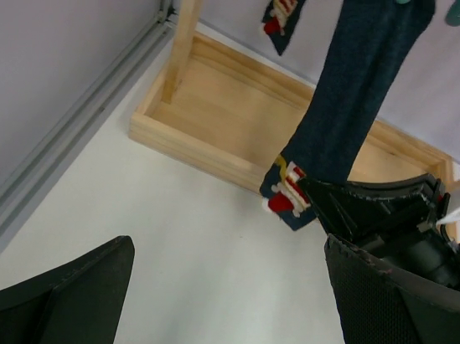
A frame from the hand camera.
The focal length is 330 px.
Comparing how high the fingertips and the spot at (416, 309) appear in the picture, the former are higher.
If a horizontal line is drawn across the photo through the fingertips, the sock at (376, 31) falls above it.
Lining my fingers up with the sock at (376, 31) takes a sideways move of 0.119 m right.
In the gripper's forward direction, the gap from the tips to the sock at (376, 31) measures 0.190 m.
